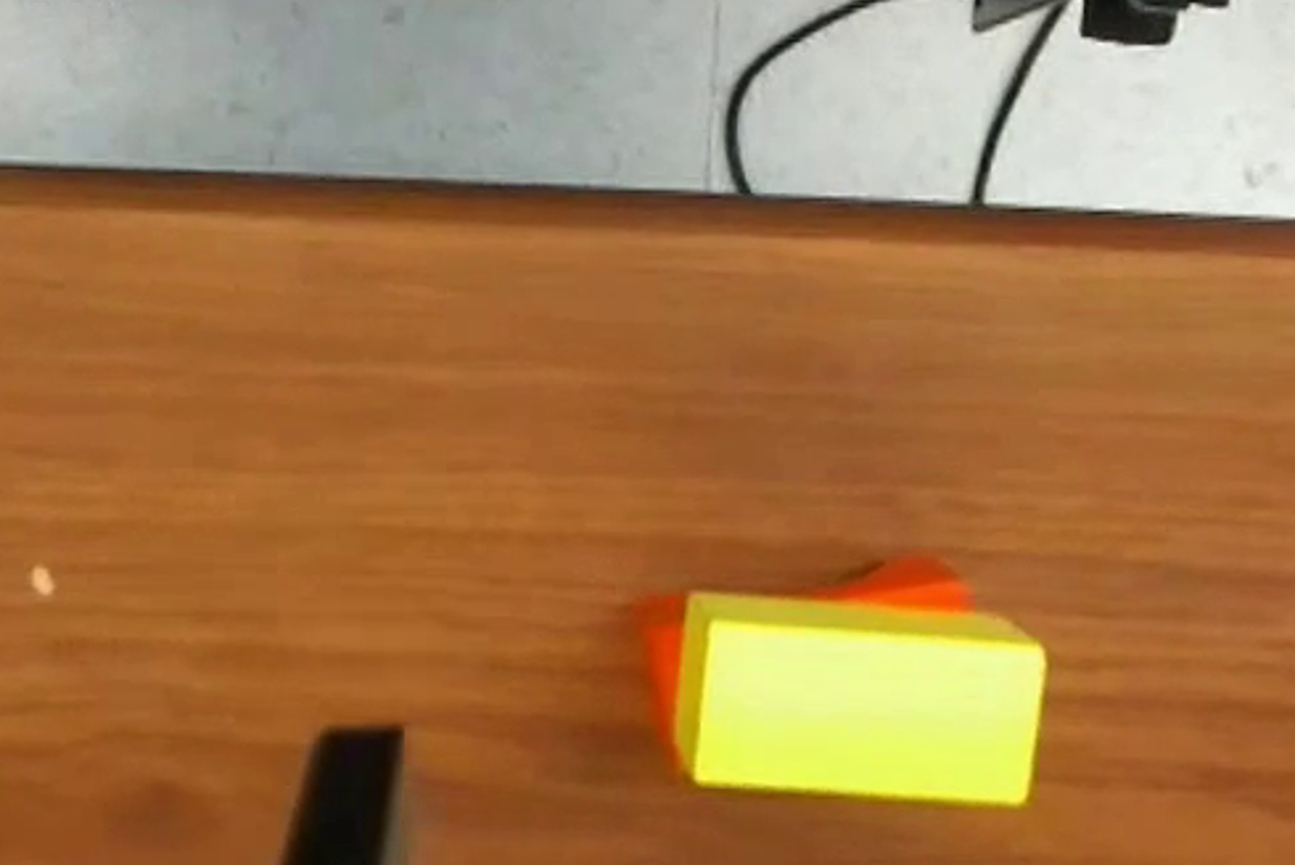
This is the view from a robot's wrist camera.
required jaw opening for the yellow block: 3.5 cm.
the yellow block overall length: 6.7 cm.
